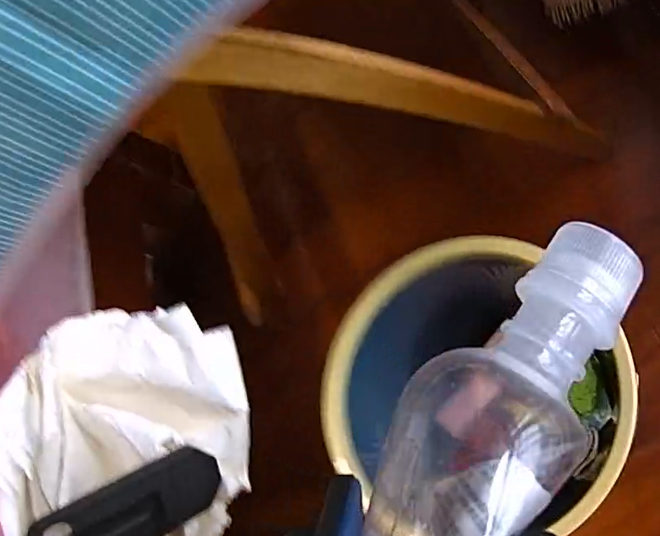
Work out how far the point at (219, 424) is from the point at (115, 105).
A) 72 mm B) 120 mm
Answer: B
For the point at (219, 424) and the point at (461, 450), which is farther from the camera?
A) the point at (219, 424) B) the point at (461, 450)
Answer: A
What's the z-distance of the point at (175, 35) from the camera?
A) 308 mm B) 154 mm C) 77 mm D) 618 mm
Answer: B
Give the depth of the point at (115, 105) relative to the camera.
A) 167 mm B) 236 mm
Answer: A
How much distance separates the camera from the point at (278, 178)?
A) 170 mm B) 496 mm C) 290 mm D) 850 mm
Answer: D
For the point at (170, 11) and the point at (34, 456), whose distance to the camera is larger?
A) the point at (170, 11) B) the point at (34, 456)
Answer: A
